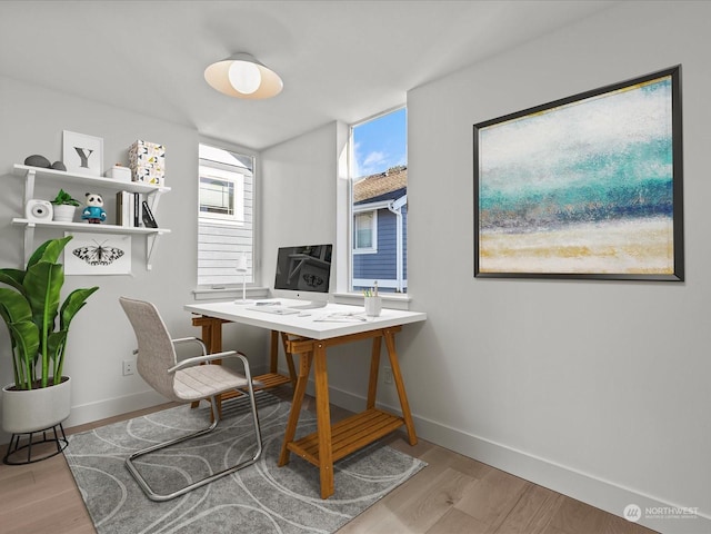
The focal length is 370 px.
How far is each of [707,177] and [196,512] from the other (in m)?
2.52

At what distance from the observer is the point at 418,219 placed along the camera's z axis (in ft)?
7.86

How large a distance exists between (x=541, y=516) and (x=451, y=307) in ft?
3.52

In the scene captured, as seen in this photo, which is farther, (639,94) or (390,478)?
(390,478)

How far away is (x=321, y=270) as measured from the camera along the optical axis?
2.53m

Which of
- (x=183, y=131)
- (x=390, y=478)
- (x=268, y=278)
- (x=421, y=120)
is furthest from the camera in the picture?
(x=268, y=278)

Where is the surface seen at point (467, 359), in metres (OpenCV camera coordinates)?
(0.65, 0.54, 2.15)

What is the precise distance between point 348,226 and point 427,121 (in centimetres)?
106

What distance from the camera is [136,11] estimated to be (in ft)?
5.59

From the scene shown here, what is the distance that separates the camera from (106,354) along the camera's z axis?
2.67 metres

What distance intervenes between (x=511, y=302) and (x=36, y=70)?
3097 millimetres

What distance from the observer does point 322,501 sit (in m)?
1.70

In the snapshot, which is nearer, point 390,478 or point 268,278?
point 390,478

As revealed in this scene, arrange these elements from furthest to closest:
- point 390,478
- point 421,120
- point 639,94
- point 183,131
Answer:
point 183,131 > point 421,120 > point 390,478 > point 639,94

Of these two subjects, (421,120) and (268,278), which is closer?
(421,120)

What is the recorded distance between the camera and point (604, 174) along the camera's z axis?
1.67 m

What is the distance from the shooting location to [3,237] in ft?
7.45

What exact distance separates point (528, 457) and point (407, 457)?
63 cm

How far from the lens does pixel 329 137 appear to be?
3.05 metres

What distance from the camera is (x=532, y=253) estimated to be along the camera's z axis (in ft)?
6.24

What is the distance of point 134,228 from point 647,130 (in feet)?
9.81

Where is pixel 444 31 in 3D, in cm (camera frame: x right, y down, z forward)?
(45, -118, 185)

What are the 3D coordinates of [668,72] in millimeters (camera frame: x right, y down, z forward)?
(1291, -800, 1519)
